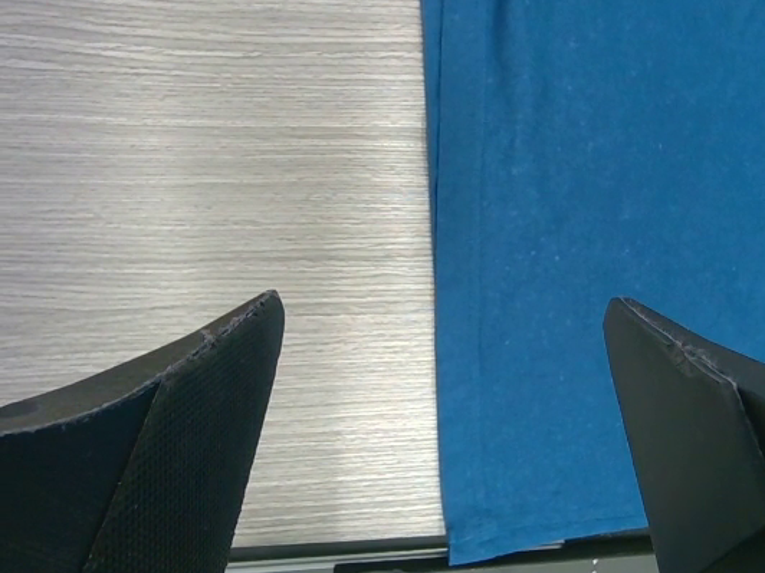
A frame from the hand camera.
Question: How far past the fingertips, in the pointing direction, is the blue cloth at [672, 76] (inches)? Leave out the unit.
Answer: 8

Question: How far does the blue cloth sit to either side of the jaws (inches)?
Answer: 5 to the right

